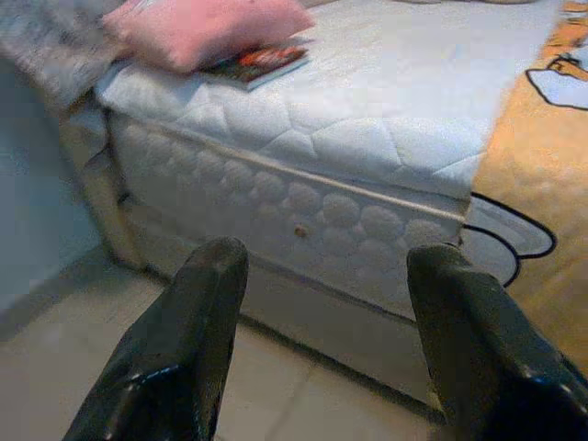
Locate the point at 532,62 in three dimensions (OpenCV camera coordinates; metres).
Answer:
(0.439, -0.301, 0.696)

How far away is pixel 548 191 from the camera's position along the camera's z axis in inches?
17.08

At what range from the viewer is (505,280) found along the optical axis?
484 mm

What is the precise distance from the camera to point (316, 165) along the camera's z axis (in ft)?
1.91

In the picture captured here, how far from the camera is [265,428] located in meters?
0.78

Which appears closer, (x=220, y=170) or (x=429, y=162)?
(x=429, y=162)

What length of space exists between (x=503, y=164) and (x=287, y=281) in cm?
44.3

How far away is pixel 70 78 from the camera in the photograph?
0.73 m

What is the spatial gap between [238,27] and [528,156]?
58.2 centimetres

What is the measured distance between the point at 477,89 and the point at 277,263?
0.46m

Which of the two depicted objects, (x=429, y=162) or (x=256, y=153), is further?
(x=256, y=153)

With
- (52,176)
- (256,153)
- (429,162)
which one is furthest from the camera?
(52,176)

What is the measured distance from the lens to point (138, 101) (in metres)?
0.73

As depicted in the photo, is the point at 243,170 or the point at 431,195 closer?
the point at 431,195

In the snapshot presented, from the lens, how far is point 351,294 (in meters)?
0.67

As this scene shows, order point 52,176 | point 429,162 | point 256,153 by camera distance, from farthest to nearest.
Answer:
point 52,176, point 256,153, point 429,162

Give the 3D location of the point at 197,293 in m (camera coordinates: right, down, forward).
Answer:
(-0.019, 0.013, 0.070)

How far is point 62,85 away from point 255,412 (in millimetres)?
773

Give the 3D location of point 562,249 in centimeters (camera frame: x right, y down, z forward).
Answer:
(30.9, 3.1, 43.4)

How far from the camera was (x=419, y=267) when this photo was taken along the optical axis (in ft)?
0.31

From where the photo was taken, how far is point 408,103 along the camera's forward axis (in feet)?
1.90

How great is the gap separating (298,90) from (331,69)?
0.385 feet

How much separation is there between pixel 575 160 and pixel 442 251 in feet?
1.48
